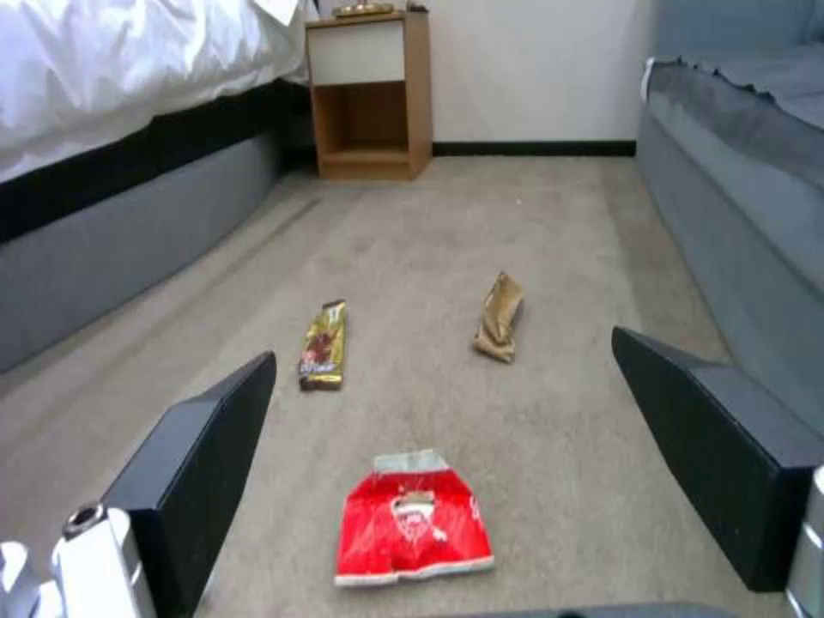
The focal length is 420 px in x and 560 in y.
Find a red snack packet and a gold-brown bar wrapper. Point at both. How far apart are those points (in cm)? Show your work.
Red snack packet: at (413, 524), depth ≈ 44.6 cm
Gold-brown bar wrapper: at (324, 344), depth ≈ 76.4 cm
Offset in the image plane ≈ 19.9 cm
Depth offset = 76.4 - 44.6 = 31.8 cm
Straight-line distance = √(offset in the image plane² + depth offset²) = √(19.9² + 31.8²) = 37.5 cm
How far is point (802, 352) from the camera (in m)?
0.461
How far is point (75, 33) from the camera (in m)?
0.791
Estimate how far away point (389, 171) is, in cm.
162.2
